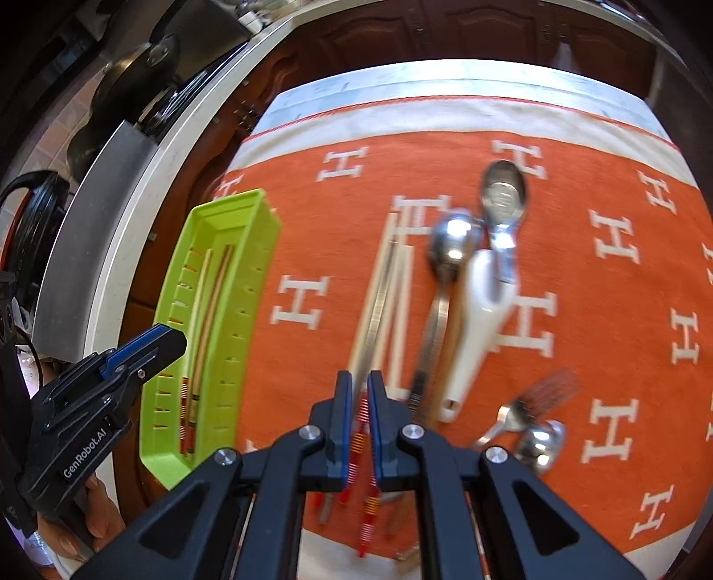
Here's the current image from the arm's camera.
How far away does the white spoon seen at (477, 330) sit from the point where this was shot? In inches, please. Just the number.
6.1
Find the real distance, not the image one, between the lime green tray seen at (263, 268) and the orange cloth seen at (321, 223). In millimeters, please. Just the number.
67
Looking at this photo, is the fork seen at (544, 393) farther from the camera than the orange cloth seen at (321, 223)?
No
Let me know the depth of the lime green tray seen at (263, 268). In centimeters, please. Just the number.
23.8
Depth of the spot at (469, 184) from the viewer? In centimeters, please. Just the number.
19.7
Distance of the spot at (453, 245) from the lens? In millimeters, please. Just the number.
175
